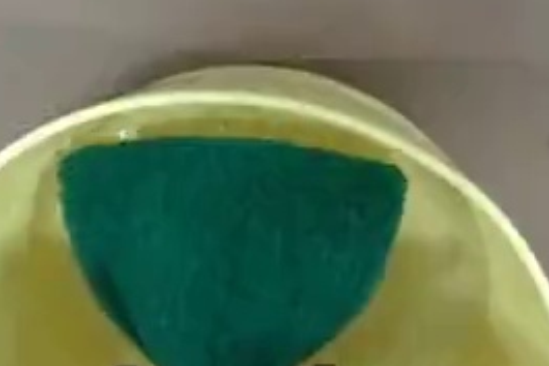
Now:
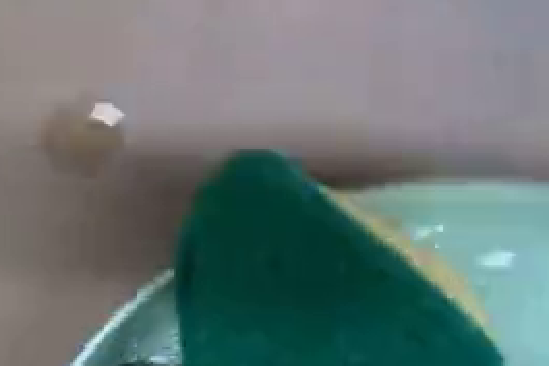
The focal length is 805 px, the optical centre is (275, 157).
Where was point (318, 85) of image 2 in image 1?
out of view
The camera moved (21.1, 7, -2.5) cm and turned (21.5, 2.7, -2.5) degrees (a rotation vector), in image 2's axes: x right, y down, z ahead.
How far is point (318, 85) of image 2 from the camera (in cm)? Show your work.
In image 1: out of view, so can't triangulate
Depth ≈ 17.1 cm
